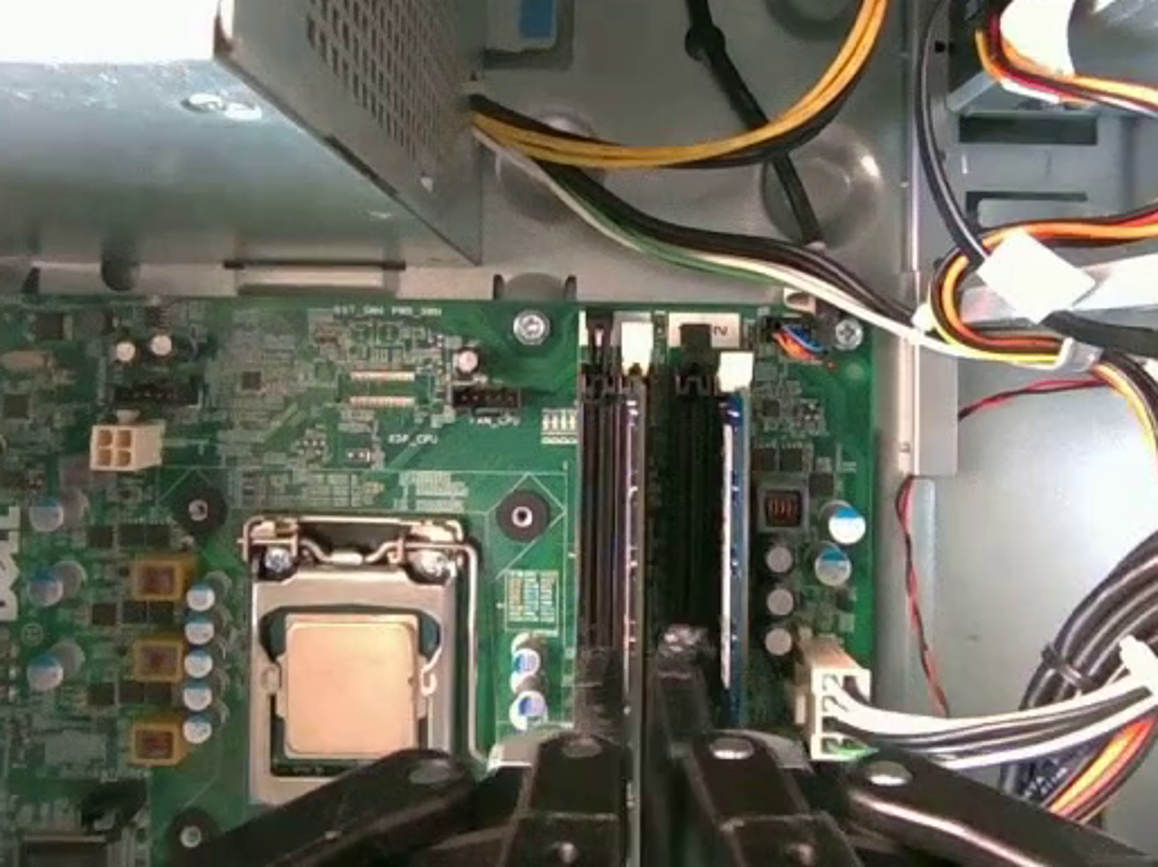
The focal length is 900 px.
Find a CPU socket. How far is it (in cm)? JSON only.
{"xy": [363, 602], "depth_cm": 20.1}
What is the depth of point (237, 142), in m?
0.092
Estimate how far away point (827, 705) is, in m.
0.180
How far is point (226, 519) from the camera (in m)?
0.206
